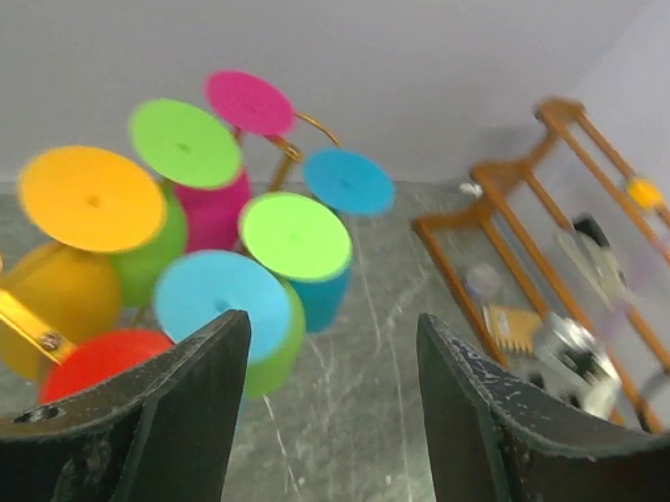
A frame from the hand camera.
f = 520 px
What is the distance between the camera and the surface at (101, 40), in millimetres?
The camera is 590 mm from the surface at (101, 40).
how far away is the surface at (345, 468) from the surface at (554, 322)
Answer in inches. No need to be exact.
Roughly 14 in in a straight line.
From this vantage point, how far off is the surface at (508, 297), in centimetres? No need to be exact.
I'd estimate 92 cm.
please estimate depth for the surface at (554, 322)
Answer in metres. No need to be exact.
It's about 0.35 m away.
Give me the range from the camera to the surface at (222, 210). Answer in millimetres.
Maybe 451 mm.
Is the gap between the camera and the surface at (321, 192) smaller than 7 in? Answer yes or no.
no
